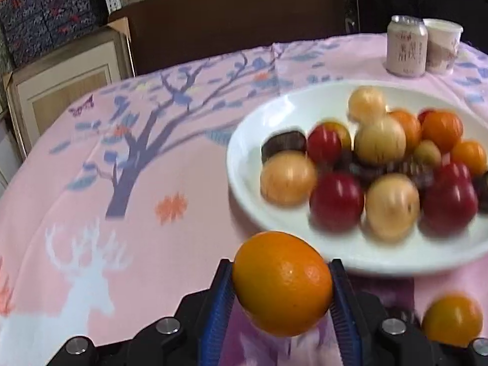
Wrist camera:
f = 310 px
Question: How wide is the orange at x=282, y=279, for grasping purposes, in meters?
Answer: 0.032 m.

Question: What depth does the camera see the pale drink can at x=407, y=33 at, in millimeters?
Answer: 381 mm.

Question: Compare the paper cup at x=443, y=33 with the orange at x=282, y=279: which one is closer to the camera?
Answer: The orange.

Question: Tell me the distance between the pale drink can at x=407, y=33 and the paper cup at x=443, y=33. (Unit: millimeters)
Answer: 69 mm.

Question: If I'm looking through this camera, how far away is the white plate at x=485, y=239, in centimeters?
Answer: 17.1 cm.

